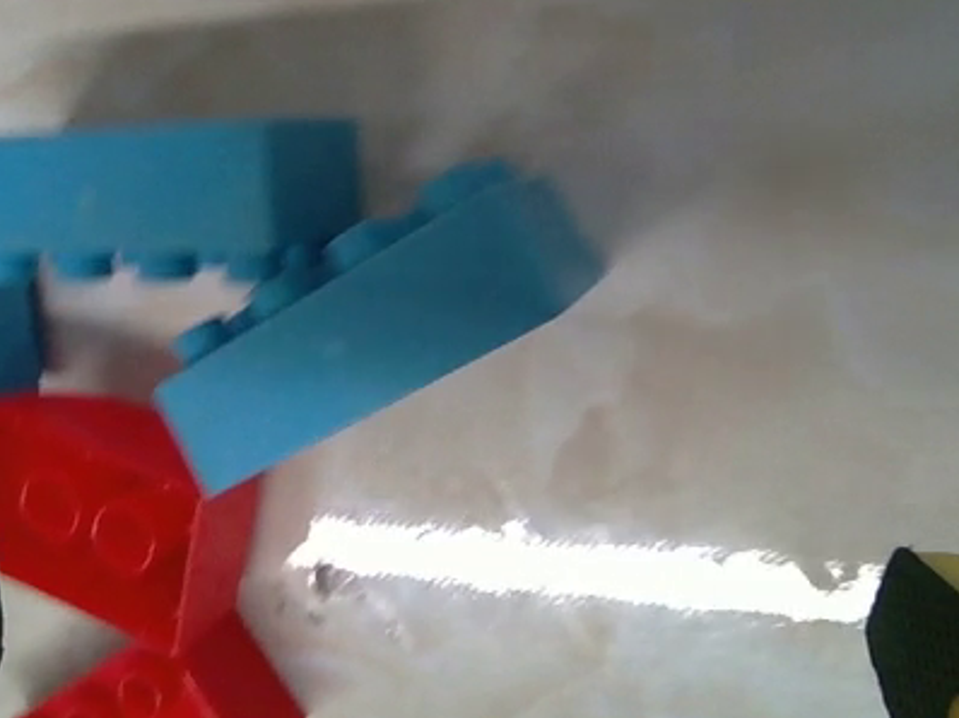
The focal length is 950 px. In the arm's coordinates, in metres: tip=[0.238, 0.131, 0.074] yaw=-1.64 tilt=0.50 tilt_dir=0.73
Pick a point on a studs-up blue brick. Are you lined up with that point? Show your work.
Studs-up blue brick: at (410, 295)
Where the gripper would land: (577, 418)
Offset right in the picture ≈ -0.016 m
Offset up in the picture ≈ 0.025 m
Picture right, in the arm's axes = (cos(yaw), sin(yaw)) = (cos(-1.64), sin(-1.64)) = (-0.069, -0.998)
Picture up, in the arm's axes = (-sin(yaw), cos(yaw)) = (0.998, -0.069)
Move = offset right * picture right + offset up * picture up = -0.016 * (-0.069, -0.998) + 0.025 * (0.998, -0.069) = (0.026, 0.014) m
Goal = tip + move = (0.238, 0.131) + (0.026, 0.014) = (0.264, 0.145) m
Length of the move = sqrt(0.026^2 + 0.014^2) = 0.030 m
Lined up (within 0.02 m)? 0.030 >= 0.02, so no
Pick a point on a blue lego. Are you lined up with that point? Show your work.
Blue lego: at (169, 198)
Where the gripper would land: (577, 418)
Offset right in the picture ≈ -0.054 m
Offset up in the picture ≈ 0.037 m
Picture right, in the arm's axes = (cos(yaw), sin(yaw)) = (cos(-1.64), sin(-1.64)) = (-0.069, -0.998)
Picture up, in the arm's axes = (-sin(yaw), cos(yaw)) = (0.998, -0.069)
Move = offset right * picture right + offset up * picture up = -0.054 * (-0.069, -0.998) + 0.037 * (0.998, -0.069) = (0.041, 0.051) m
Goal = tip + move = (0.238, 0.131) + (0.041, 0.051) = (0.279, 0.182) m
Length of the move = sqrt(0.041^2 + 0.051^2) = 0.065 m
Lined up (within 0.02 m)? 0.065 >= 0.02, so no
